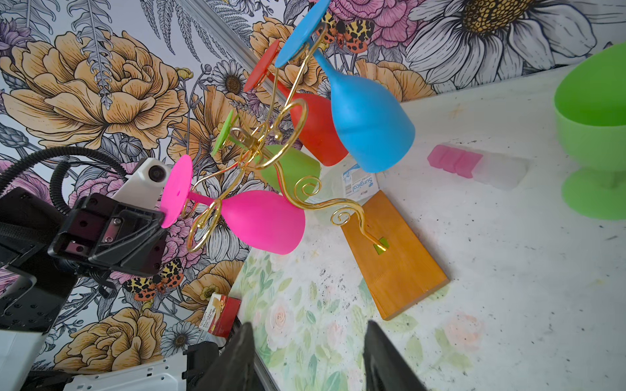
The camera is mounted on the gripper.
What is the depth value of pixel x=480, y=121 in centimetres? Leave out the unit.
42.8
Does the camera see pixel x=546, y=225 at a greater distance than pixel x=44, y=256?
yes
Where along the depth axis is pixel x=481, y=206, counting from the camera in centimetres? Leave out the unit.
36.2
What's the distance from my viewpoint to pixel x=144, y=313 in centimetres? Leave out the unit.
65.1
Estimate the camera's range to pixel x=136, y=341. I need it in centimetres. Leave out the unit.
64.5
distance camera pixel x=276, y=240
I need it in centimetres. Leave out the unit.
30.4
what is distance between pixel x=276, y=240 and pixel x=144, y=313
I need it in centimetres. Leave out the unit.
63.6
